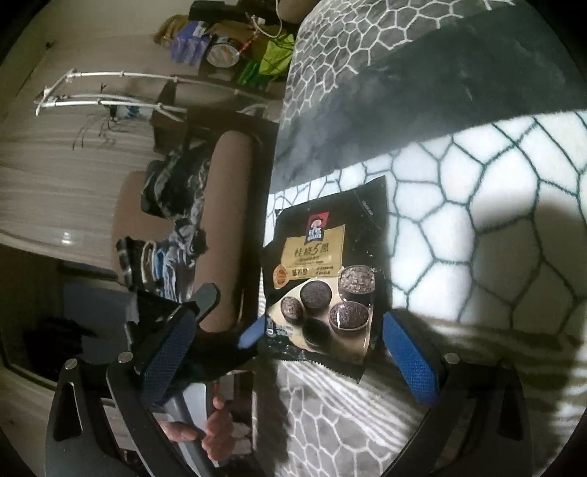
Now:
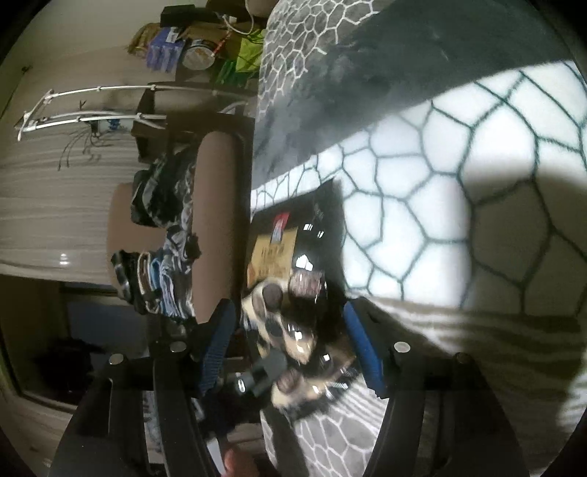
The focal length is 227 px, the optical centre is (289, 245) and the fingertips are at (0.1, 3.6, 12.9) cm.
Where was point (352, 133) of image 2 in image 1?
[376, 154]
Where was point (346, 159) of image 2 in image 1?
[368, 178]
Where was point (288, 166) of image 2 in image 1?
[310, 176]
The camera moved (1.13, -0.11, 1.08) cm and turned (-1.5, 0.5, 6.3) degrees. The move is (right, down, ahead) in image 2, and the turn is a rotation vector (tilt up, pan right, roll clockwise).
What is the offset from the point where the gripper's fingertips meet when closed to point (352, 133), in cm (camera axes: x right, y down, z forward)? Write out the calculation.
Match in image 1: (376, 154)
Lens distortion: too large to triangulate
Estimated depth ≈ 12.5 cm
Right of the camera ≈ 4.0 cm
Down from the camera ≈ -7.0 cm
From the fingertips = (right, down, depth) - fingertips = (4.0, -7.0, 12.5) - (0.1, 3.6, 12.9) = (3.9, -10.6, -0.4) cm
Would closing now pinch that exact spot? no
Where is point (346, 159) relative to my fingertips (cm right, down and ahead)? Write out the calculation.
Match in image 1: (368, 178)
Lens distortion: too large to triangulate
Estimated depth ≈ 13.2 cm
Right of the camera ≈ 3.6 cm
Down from the camera ≈ -5.4 cm
From the fingertips = (right, down, depth) - fingertips = (3.6, -5.4, 13.2) - (0.1, 3.6, 12.9) = (3.5, -9.0, 0.3) cm
Would closing now pinch that exact spot? no
